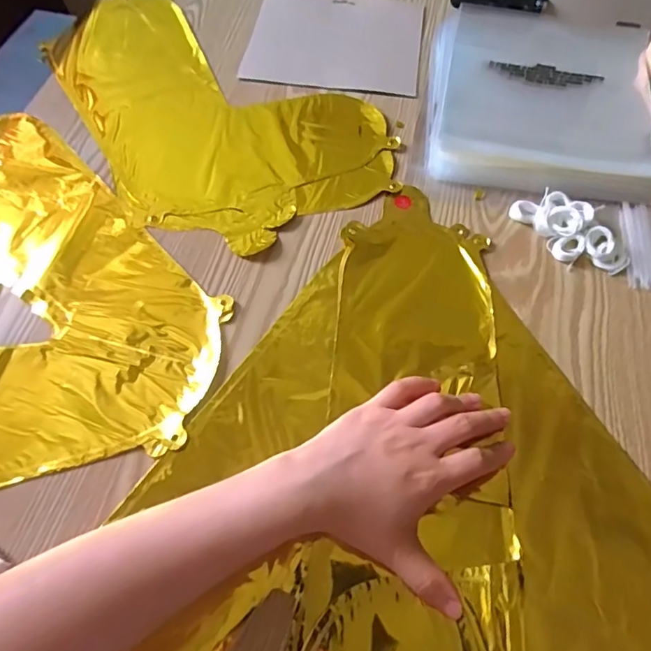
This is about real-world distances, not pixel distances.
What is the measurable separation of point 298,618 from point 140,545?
10.4 centimetres

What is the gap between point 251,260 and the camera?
0.44 metres

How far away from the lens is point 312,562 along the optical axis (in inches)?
13.02

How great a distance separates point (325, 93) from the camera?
0.53 meters

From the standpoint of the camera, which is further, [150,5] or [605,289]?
[150,5]

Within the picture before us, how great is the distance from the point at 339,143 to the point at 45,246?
11.12 inches

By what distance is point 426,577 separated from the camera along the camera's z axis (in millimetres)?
311

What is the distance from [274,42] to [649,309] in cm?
48.2

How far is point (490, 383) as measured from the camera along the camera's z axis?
37.8cm

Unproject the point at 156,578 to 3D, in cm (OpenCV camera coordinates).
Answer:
(-8.8, 13.2, 28.6)

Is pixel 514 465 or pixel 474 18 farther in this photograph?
pixel 474 18

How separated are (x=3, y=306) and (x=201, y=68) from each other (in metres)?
0.33

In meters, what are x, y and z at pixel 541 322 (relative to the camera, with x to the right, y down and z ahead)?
(0.173, -0.003, 0.400)

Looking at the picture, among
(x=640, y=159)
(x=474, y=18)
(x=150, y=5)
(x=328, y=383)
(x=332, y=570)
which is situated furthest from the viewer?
(x=150, y=5)

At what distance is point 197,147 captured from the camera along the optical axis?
19.53 inches

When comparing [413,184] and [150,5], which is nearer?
[413,184]

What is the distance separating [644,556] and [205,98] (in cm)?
55.3

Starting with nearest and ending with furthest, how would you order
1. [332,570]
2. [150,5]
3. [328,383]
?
[332,570] < [328,383] < [150,5]

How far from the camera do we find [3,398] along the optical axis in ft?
1.24

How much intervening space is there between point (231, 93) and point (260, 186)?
144 millimetres

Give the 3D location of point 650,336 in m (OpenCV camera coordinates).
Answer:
(0.258, 0.008, 0.393)

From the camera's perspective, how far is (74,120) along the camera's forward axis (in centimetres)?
51.8

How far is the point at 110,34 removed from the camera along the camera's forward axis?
59.2 cm
